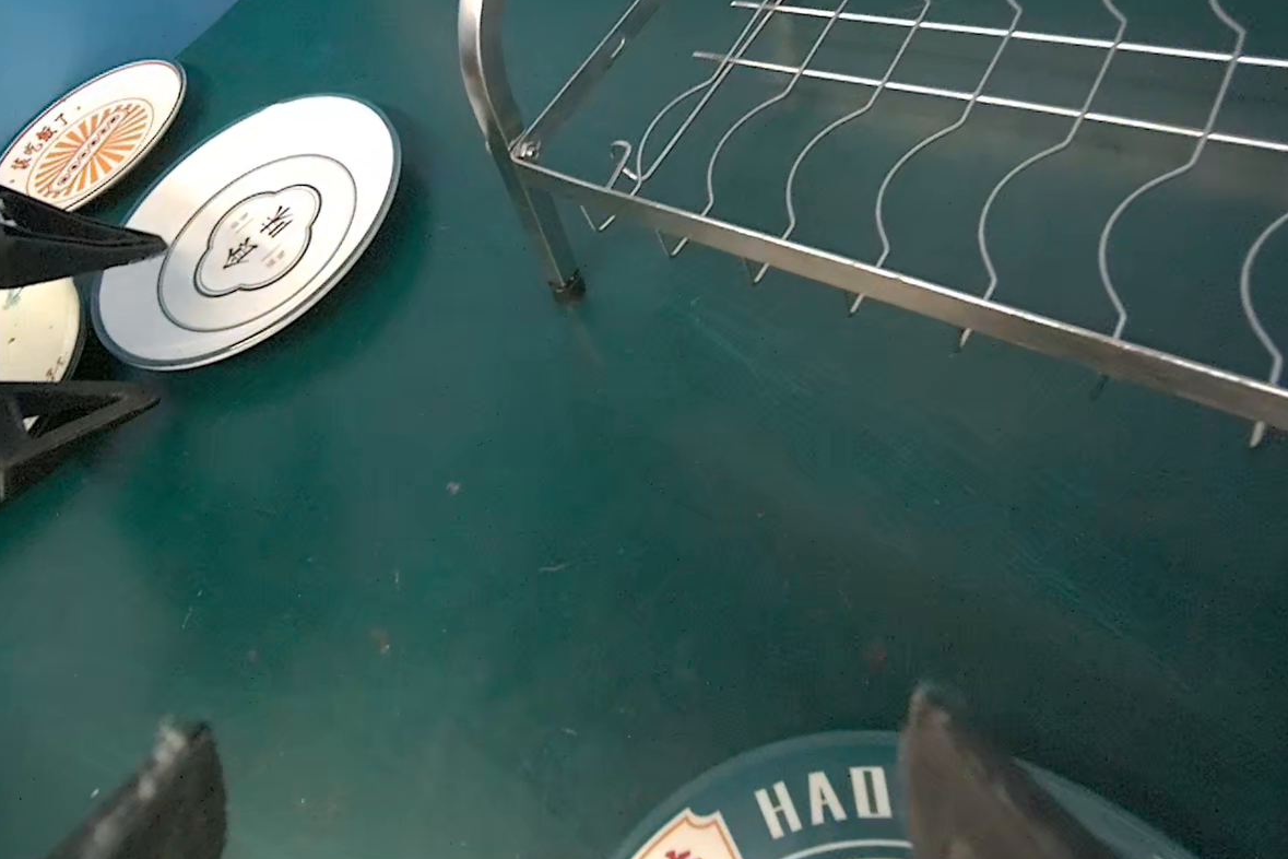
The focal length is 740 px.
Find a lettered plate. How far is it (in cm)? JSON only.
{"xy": [271, 204], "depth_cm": 46.6}
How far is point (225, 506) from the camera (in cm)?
34.7
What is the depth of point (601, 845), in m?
0.226
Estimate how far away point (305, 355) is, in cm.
38.7
